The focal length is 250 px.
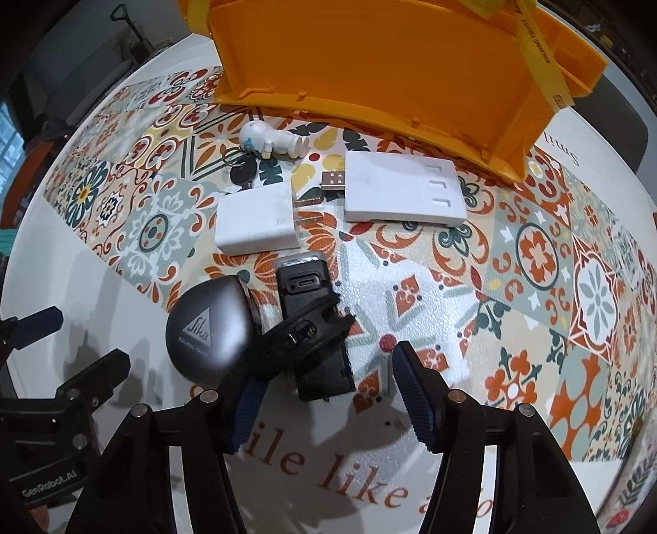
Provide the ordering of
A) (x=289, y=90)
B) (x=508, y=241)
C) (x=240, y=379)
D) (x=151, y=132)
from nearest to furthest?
1. (x=240, y=379)
2. (x=508, y=241)
3. (x=289, y=90)
4. (x=151, y=132)

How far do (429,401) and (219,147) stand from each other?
0.225 metres

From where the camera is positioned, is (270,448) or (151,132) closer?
(270,448)

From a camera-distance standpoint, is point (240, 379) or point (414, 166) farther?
point (414, 166)

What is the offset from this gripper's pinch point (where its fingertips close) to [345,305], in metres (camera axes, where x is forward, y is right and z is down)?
(0.009, 0.006, -0.024)

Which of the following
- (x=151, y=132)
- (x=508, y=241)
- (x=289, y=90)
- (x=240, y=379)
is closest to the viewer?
(x=240, y=379)

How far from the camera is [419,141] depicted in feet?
0.562

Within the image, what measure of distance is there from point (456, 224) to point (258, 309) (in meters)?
0.129

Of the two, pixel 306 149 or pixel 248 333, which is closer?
pixel 248 333

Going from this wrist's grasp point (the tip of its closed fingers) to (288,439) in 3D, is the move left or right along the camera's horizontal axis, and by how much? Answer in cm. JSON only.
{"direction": "left", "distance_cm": 2.5}

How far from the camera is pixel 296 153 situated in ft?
0.503

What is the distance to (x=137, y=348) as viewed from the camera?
0.133 metres

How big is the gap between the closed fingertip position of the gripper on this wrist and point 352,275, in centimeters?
4.4

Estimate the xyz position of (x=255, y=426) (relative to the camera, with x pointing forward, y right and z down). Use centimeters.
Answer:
(12.1, -4.3, 8.0)

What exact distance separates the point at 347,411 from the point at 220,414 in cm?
7.3

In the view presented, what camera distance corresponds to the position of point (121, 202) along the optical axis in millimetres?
169

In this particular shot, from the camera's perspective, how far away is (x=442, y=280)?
14.0 centimetres

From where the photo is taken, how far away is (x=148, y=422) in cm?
5.6

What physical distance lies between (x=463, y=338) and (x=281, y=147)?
0.543 ft

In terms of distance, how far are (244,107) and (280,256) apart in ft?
0.566

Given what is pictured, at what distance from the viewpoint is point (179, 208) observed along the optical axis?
161 millimetres

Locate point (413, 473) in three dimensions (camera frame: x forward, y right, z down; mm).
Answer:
(110, 47, 109)

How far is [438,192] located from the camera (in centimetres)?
13.9

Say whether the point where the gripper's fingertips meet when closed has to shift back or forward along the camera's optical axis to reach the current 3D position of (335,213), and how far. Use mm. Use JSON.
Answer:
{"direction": "forward", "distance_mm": 25}

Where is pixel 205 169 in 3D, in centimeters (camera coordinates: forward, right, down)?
(17.1, -10.1, -9.2)

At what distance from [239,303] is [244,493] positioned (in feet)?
0.391

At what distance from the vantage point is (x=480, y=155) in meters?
0.148
